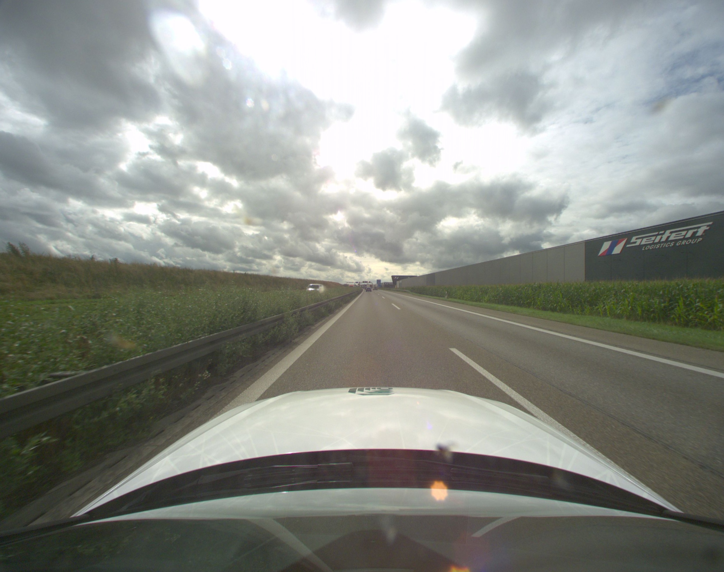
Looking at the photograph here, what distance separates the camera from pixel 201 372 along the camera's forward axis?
450 cm

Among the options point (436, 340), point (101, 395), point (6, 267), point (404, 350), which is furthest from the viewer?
point (6, 267)

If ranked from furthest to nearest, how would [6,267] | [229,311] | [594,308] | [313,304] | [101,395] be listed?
[6,267] > [594,308] > [313,304] > [229,311] > [101,395]

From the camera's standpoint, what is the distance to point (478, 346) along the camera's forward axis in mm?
6891

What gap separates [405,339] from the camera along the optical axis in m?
7.85

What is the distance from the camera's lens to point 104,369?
285 centimetres

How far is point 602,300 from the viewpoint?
15412 millimetres

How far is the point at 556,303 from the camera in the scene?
59.9ft

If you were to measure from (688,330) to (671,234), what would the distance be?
6599 cm

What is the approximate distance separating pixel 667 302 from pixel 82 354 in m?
18.9

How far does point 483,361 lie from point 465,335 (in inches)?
118

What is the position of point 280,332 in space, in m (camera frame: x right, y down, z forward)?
(-2.37, 1.31, 7.41)

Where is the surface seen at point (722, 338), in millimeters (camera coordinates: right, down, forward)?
(9431, 1423, 7196)

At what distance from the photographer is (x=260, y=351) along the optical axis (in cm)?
653

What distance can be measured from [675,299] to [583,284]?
7248 mm

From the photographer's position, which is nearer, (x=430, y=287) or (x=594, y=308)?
(x=594, y=308)

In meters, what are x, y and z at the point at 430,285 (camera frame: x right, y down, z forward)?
(15.50, 0.35, 66.19)

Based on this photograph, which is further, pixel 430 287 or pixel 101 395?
pixel 430 287

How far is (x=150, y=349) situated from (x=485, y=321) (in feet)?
37.8

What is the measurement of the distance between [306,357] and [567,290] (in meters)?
20.6

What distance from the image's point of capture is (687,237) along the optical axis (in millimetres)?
49840

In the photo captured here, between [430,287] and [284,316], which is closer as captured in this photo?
[284,316]

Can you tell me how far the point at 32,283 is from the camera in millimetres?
19986
